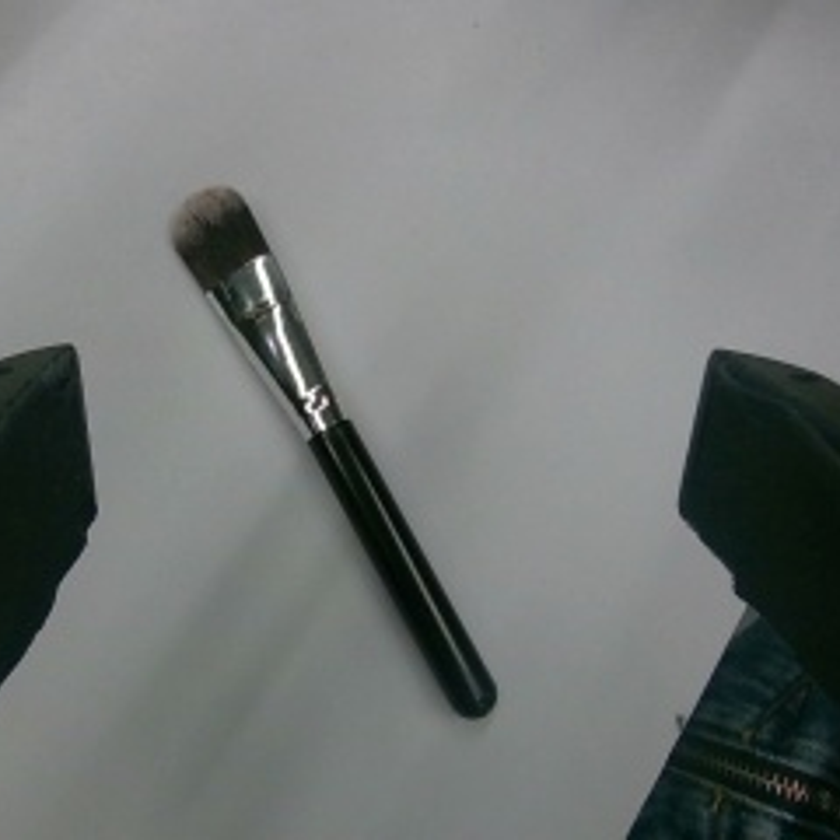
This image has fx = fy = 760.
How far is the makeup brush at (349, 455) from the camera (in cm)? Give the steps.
Physical span ~ 14.4 cm
Edge pixels: (192, 196), (495, 695)
Span in the image = sqrt((495 - 192)**2 + (695 - 196)**2) = 584 px
Distance from the camera = focal length * physical span / span in the image = 760 * 14.4 / 584 = 18.7 cm
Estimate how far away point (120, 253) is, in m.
0.19
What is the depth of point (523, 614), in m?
0.19
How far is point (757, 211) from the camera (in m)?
0.22
